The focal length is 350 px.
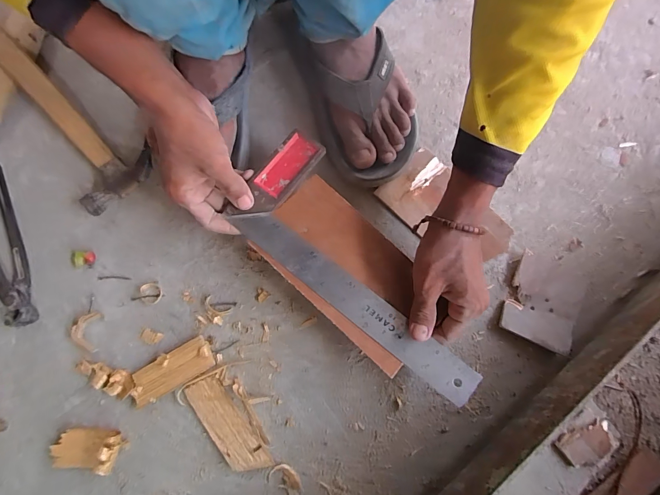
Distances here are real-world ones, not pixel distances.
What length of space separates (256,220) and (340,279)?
0.105m

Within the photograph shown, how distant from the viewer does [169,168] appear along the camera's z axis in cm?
31.1

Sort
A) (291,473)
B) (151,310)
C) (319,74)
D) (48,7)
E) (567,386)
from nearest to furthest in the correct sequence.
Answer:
(48,7)
(567,386)
(291,473)
(151,310)
(319,74)

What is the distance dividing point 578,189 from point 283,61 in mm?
395

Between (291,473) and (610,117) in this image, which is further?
(610,117)

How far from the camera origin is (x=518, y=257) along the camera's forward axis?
39.2 centimetres

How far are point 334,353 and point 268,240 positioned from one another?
0.140 m

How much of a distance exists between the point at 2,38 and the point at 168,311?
37.0 centimetres

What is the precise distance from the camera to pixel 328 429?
35.8cm

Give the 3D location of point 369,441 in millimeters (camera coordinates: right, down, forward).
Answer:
(40, 197, 356)

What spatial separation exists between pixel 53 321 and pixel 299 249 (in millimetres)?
278

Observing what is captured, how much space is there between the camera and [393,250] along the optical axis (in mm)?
359

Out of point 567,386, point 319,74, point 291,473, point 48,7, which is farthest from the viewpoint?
point 319,74

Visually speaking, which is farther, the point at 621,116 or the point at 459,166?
the point at 621,116

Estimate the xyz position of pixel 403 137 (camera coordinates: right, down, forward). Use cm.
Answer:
(8.4, -12.6, 40.3)

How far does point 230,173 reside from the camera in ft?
1.079

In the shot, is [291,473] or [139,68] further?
[291,473]

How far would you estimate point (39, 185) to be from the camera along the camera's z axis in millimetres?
411

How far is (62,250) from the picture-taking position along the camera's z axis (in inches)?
15.63

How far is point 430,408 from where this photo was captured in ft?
1.190

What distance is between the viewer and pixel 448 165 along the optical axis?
0.415m

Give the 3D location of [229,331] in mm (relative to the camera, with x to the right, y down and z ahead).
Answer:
(-109, 91, 378)

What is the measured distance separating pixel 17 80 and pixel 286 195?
0.340 m
